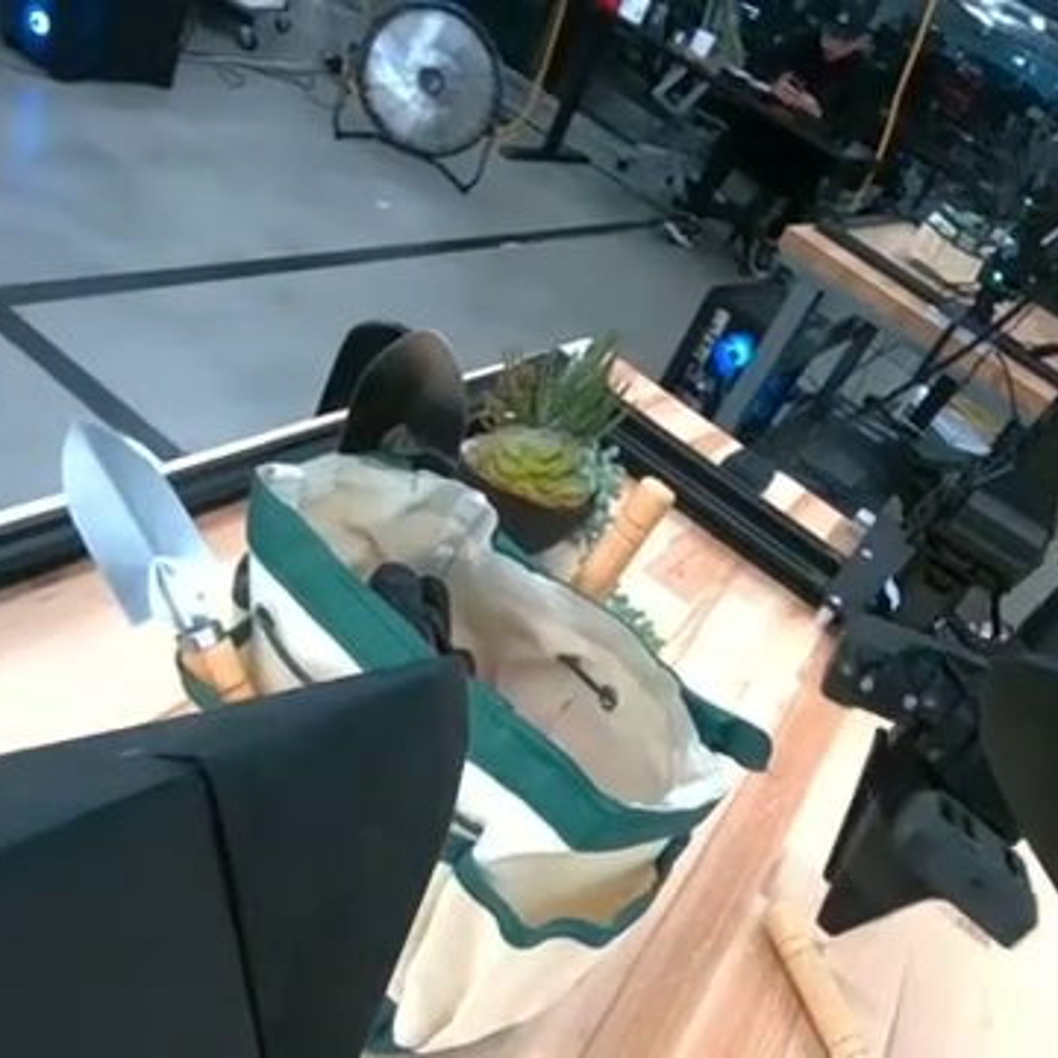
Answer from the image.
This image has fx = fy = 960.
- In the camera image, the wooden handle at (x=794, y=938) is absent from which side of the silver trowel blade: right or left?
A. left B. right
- A.
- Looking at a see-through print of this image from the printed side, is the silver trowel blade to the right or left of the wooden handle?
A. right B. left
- B.
